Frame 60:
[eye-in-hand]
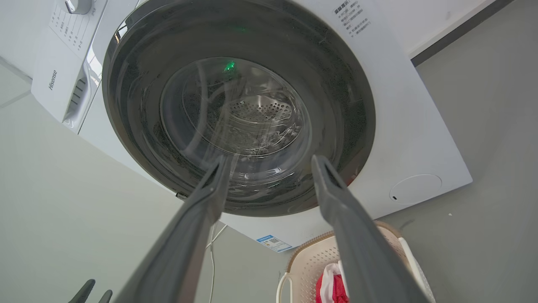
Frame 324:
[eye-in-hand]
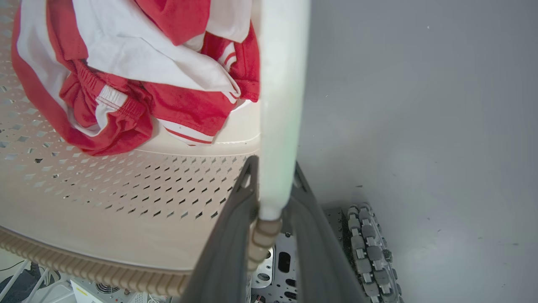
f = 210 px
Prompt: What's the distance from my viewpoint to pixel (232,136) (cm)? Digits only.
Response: 25

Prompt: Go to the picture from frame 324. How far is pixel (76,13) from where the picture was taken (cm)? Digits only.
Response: 17

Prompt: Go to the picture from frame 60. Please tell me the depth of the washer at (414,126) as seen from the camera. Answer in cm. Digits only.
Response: 38

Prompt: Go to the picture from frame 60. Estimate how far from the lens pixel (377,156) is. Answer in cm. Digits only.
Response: 43

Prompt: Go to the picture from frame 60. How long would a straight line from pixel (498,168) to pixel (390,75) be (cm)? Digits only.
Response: 41

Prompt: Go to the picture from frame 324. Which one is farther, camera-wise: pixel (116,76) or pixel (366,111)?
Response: pixel (366,111)

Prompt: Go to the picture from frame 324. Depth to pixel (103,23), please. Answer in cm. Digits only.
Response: 17

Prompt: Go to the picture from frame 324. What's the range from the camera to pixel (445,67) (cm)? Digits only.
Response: 36

